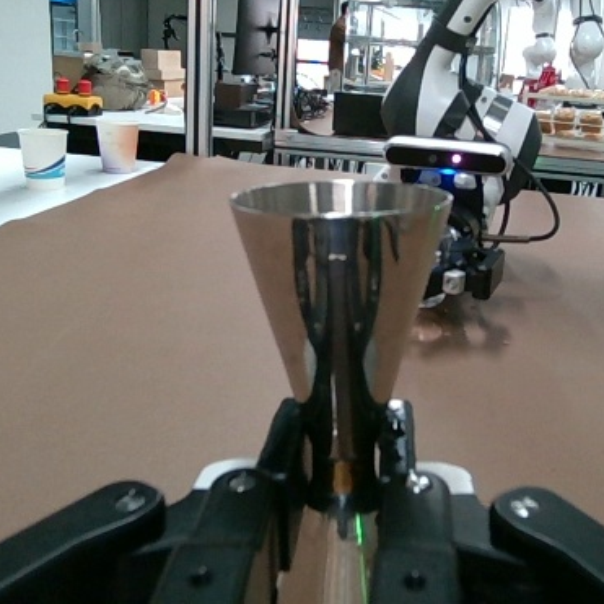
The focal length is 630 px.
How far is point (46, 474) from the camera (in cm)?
30.9
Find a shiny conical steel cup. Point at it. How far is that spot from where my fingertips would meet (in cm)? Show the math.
Where the fingertips would meet: pixel (344, 458), depth ≈ 16.4 cm
Shiny conical steel cup: pixel (337, 249), depth ≈ 11.3 cm
Forward = object depth - fingertip depth = 11.3 - 16.4 = -5.1 cm
Right of the fingertips ≈ 0.2 cm
Down from the fingertips ≈ -5.7 cm
Total distance = sqrt(forward^2 + right^2 + down^2) = sqrt((-5.1)^2 + 0.2^2 + (-5.7)^2) = 7.7 cm
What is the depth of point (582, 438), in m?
0.38
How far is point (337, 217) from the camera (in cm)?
11.1
